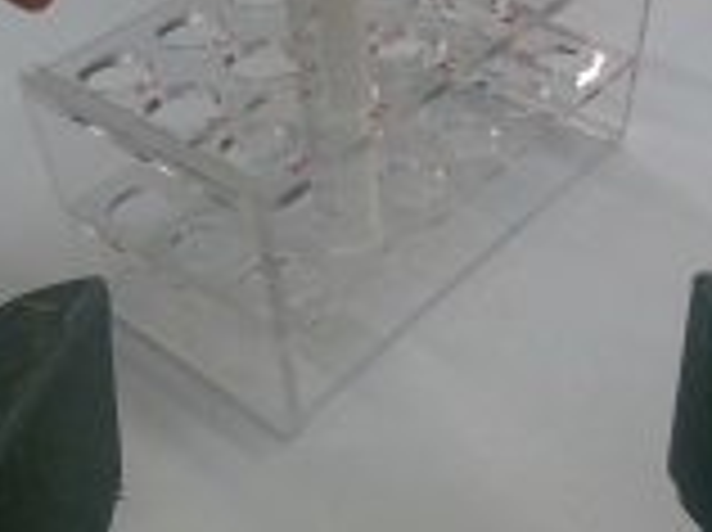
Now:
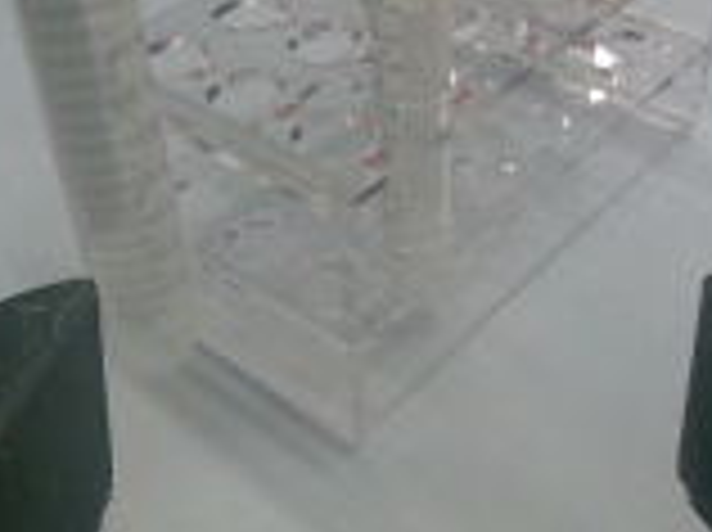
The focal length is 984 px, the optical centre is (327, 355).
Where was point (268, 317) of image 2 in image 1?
[209, 315]
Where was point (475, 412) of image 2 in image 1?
[405, 404]
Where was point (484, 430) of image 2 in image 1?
[413, 420]
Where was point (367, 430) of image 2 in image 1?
[302, 420]
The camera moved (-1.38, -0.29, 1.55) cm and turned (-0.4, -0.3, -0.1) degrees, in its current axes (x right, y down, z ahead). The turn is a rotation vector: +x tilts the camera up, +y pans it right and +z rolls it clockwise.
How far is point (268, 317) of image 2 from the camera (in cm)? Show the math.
Match in image 1: (209, 315)
Lens distortion: small
With the camera's turn undone = (209, 315) rotated by (0.4, 0.3, 0.1) degrees = (214, 308)
Disparity in x = 214 - 268 = -54 px
Pixels from centre = 214 - 327 = -113 px
Depth = (focal length · move right - pixels from centre · move ahead) / disparity = (984 · (-1.38) - (-113) · 1.55) / (-54) = (-1357.92 - (-175.15)) / (-54) = -1182.77 / (-54) = 21.9 cm
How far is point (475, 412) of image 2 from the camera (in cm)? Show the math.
Match in image 1: (405, 404)
Lens distortion: small
With the camera's turn undone = (405, 404) rotated by (0.4, 0.3, 0.1) degrees = (410, 397)
Disparity in x = 410 - 475 = -65 px
Pixels from centre = 410 - 327 = 83 px
Depth = (focal length · move right - pixels from centre · move ahead) / disparity = (984 · (-1.38) - 83 · 1.55) / (-65) = (-1357.92 - 128.65) / (-65) = -1486.57 / (-65) = 22.9 cm
